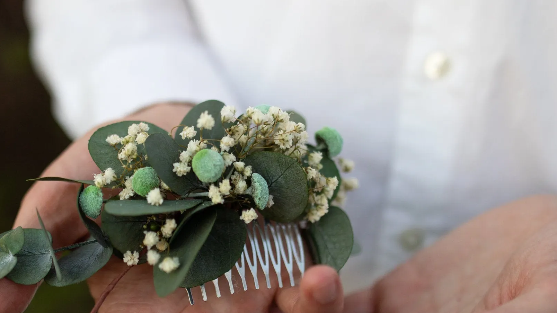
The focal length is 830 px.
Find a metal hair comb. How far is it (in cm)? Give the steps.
Pixel: (264, 257)
Opposite edges: (190, 302), (300, 235)
Apparent size = √((300 - 190)² + (302 - 235)²) = 129 px
Real size ≈ 4.9 cm
Depth = focal length · real size / apparent size = 830 · 4.9 / 129 = 31.5 cm
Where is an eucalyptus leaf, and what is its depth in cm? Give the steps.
Pixel: (147, 207)
Opposite edges: (105, 208), (201, 201)
Apparent size = √((201 - 105)² + (208 - 201)²) = 96 px
Real size ≈ 3.2 cm
Depth = focal length · real size / apparent size = 830 · 3.2 / 96 = 27.7 cm
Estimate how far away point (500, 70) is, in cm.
32.9
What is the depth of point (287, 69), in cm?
36.1
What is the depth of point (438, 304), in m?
0.310
